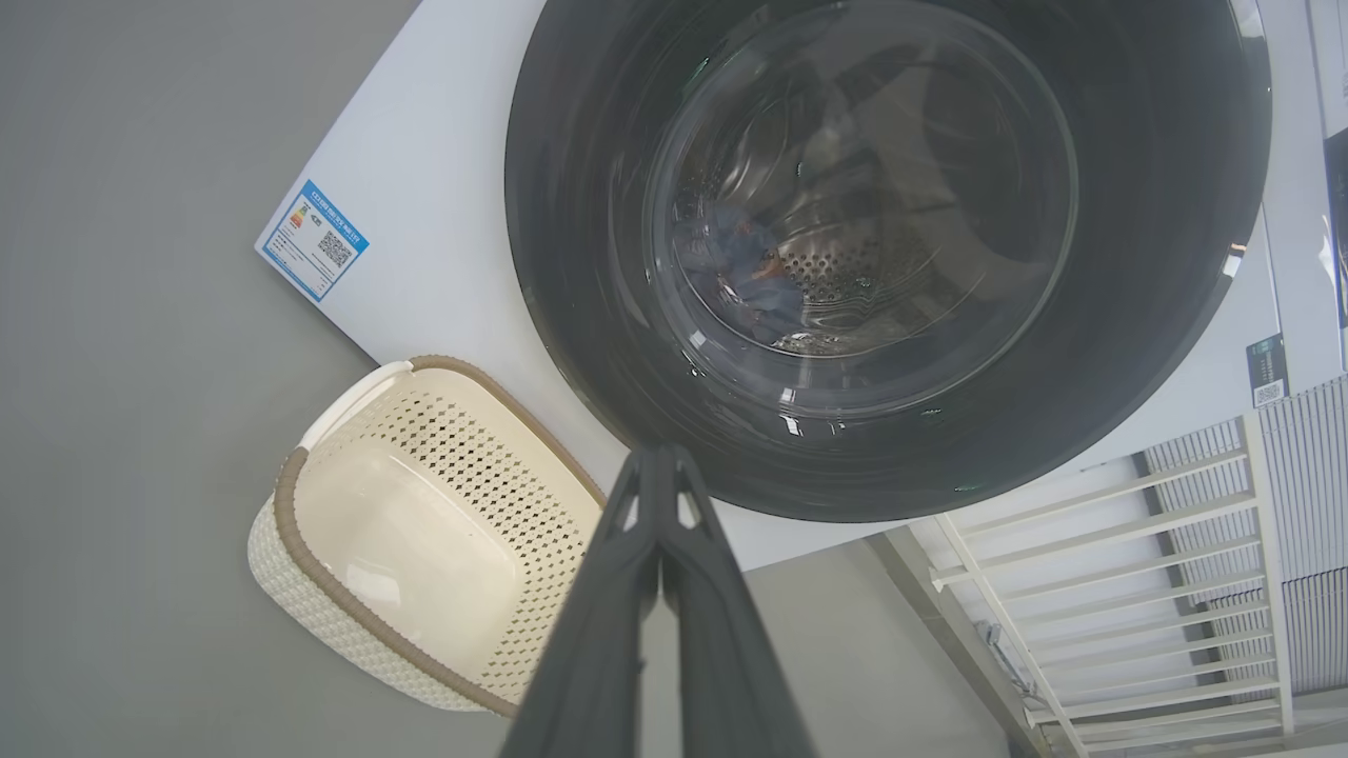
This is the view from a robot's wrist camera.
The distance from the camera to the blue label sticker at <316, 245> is 0.451 m.
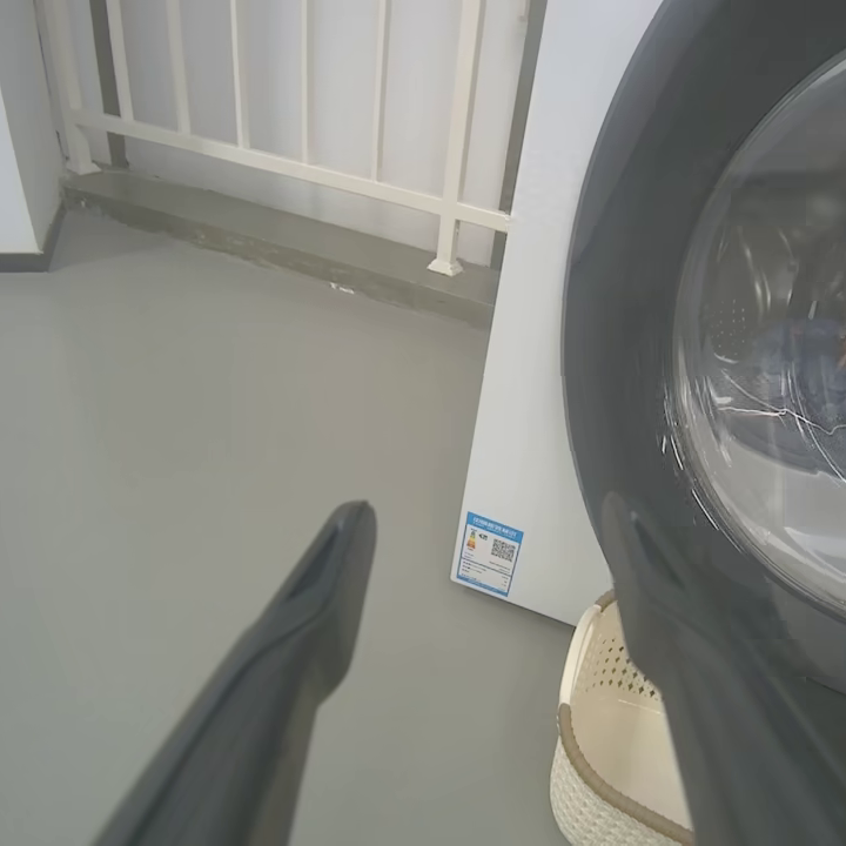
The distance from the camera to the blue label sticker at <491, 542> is 0.614 m.
